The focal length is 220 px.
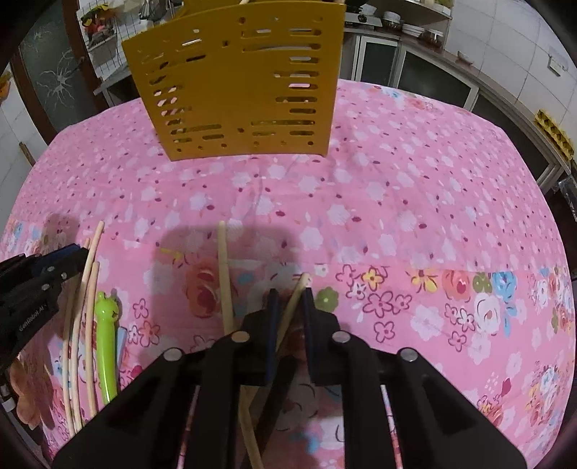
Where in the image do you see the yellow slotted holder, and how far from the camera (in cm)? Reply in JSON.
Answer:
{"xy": [238, 83], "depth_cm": 12.5}

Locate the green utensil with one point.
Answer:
[106, 343]

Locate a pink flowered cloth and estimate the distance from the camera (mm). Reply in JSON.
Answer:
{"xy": [397, 188], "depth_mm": 163}

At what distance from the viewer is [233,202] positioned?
157mm

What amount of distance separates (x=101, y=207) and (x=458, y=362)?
325 mm

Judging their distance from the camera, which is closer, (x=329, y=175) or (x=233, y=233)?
(x=233, y=233)

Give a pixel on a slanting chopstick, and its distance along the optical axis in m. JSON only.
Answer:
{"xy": [292, 307], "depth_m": 0.121}

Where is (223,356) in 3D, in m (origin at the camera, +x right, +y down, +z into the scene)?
(-0.021, 0.038, 0.062)

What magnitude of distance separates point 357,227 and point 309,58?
0.12 metres

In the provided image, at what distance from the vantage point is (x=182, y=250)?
5.47 inches

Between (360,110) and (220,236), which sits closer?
(220,236)

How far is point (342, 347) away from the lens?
0.223 ft

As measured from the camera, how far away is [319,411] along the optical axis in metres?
0.09

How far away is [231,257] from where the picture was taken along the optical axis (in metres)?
0.14

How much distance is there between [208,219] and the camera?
15.0 cm

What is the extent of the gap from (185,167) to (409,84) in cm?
137.4

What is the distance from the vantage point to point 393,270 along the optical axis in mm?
131

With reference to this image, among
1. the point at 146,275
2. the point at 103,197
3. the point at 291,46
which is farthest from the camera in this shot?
the point at 103,197

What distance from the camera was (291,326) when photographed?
118mm

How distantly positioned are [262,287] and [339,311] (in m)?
0.05

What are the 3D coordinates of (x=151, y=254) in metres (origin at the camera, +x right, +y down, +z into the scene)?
(-0.099, 0.013, 0.138)
